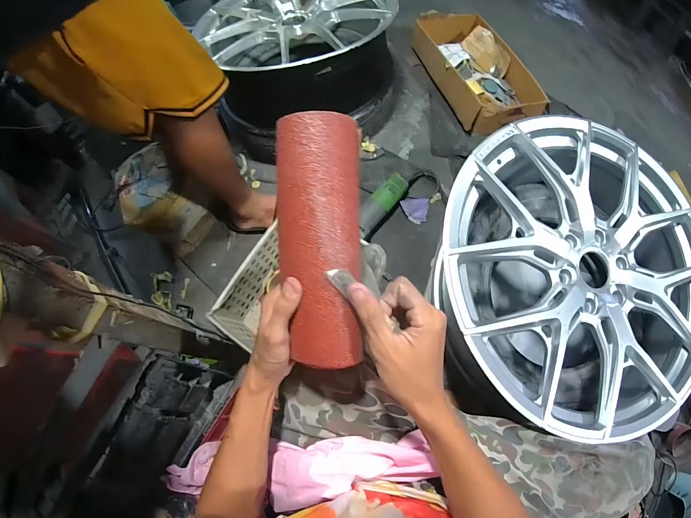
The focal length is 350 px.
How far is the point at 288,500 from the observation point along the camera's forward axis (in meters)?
0.366

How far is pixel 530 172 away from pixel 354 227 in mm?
603

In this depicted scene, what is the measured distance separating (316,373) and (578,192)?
549 mm

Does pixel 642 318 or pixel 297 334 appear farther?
pixel 642 318

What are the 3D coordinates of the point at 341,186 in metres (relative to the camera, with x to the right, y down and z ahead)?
(-0.004, -0.069, 0.325)

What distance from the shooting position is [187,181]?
0.804m

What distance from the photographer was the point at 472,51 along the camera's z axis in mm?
993

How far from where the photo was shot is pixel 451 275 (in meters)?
0.488

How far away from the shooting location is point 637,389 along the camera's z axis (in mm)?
416

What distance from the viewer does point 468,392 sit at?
26.84 inches

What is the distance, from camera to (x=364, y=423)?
41.9 cm

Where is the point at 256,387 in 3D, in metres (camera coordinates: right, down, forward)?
(-0.100, 0.141, 0.357)

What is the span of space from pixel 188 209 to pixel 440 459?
81.9cm

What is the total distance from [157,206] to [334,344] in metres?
0.685

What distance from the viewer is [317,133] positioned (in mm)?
313

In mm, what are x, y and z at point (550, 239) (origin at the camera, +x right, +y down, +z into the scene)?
(345, -41, 515)

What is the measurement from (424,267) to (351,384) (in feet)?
1.712

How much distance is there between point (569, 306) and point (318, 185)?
430 mm

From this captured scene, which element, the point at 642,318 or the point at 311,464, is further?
the point at 642,318

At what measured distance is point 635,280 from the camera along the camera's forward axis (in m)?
0.470
